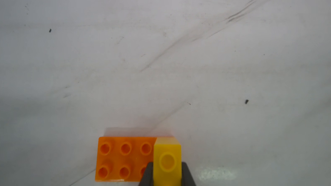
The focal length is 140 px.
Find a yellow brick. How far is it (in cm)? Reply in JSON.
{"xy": [167, 179], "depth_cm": 7.8}
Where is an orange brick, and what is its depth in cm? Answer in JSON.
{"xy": [122, 159], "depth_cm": 10.7}
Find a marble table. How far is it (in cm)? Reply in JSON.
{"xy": [187, 48], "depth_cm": 14.2}
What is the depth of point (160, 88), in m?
0.133
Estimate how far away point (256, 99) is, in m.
0.135
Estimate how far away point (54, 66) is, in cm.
13.4
